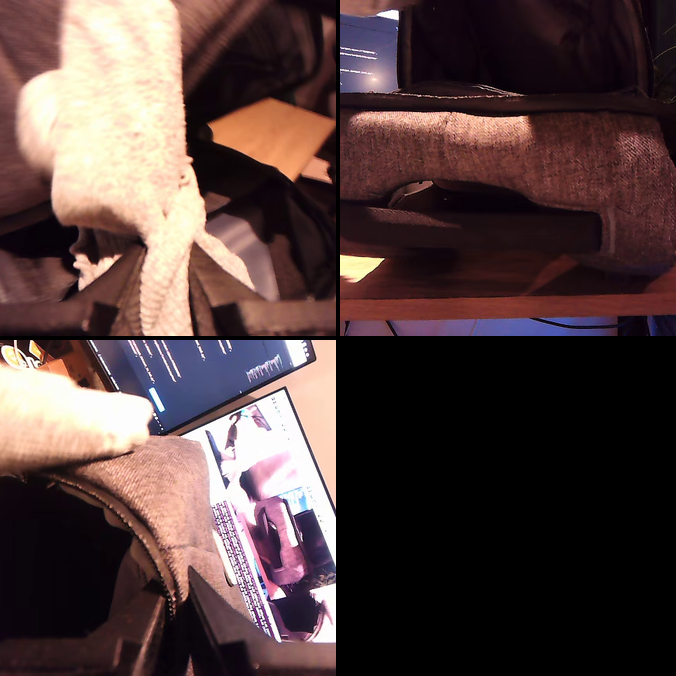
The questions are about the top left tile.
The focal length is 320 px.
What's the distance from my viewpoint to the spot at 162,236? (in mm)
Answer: 98 millimeters
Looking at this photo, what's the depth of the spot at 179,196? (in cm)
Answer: 10.7 centimeters
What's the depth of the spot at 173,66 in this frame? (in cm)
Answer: 11.0 centimeters
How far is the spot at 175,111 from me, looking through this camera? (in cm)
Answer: 10.7 centimeters
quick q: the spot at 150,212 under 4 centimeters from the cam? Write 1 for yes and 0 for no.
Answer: 0
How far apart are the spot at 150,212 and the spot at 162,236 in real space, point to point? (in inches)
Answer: 0.3 inches
